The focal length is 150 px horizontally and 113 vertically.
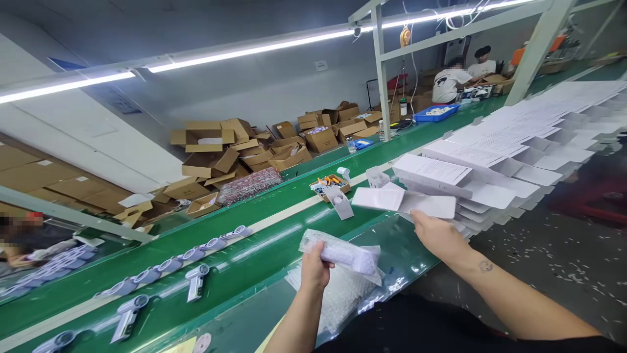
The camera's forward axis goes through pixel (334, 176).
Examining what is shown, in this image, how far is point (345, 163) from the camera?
1391 millimetres

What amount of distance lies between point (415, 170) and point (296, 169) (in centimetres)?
112.3

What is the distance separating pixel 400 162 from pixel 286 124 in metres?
4.183

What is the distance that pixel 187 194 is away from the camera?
3.042m

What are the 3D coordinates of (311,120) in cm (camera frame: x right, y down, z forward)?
(-53.1, -172.8, 360.6)

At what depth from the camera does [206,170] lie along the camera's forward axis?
99.85 inches

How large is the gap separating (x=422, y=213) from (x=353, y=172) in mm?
1271

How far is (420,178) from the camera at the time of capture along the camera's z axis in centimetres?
40.9

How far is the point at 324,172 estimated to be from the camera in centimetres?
128.3

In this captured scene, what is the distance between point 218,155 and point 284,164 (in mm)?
1413

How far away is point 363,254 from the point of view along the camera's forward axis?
35.7cm

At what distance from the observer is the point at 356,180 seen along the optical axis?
3.292ft

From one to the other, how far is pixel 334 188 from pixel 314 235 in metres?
0.335

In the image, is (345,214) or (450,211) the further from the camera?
(345,214)

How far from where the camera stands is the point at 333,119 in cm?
422.7

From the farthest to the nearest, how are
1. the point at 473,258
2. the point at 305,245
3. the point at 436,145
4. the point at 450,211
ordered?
the point at 436,145 → the point at 305,245 → the point at 450,211 → the point at 473,258

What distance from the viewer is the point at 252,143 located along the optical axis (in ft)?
8.872

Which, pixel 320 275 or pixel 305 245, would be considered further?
pixel 305 245

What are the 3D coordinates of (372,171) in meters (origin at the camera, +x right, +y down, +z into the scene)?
(0.189, -0.030, 0.771)

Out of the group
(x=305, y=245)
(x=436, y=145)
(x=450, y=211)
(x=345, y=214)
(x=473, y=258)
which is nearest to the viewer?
(x=473, y=258)

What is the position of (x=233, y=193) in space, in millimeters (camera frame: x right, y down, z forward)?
(-737, 164, 1126)

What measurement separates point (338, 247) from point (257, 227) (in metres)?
0.699

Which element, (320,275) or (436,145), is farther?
(436,145)
